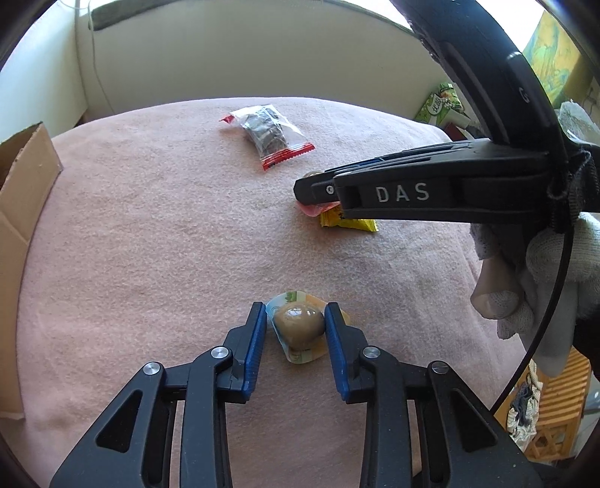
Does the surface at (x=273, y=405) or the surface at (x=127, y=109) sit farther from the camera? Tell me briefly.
Probably the surface at (x=127, y=109).
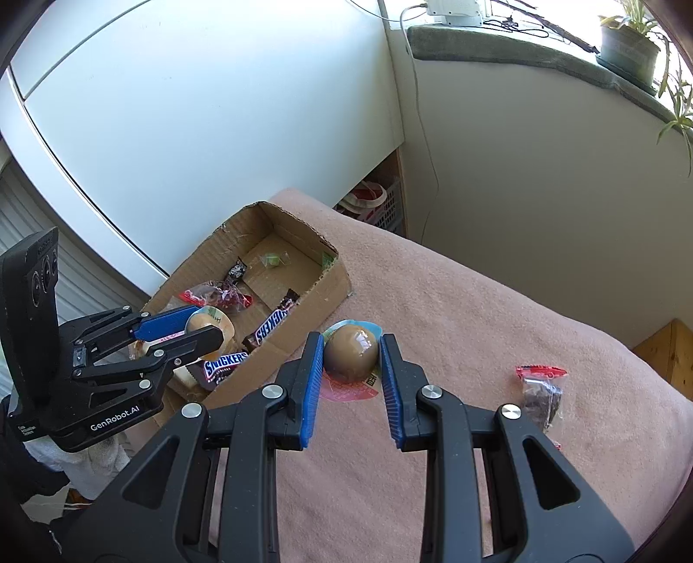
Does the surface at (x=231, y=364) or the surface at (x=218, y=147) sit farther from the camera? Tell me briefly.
Probably the surface at (x=218, y=147).
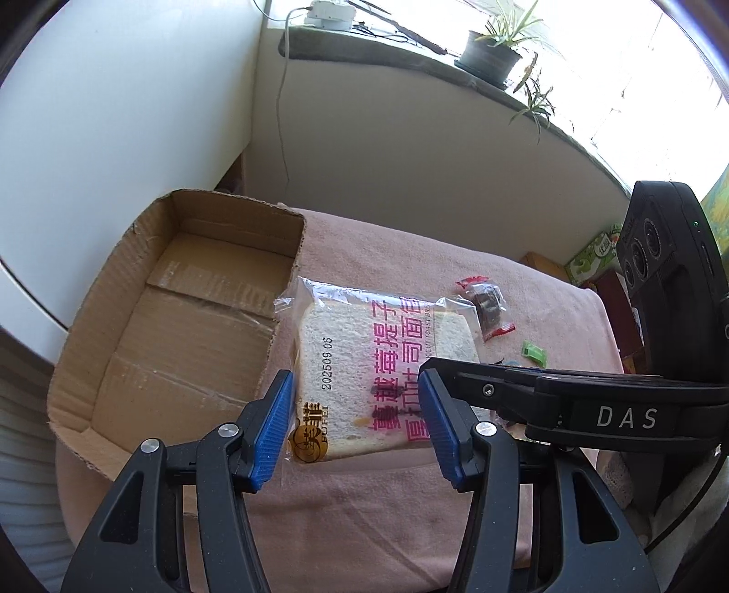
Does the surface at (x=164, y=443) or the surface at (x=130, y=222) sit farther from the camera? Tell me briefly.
Probably the surface at (x=130, y=222).
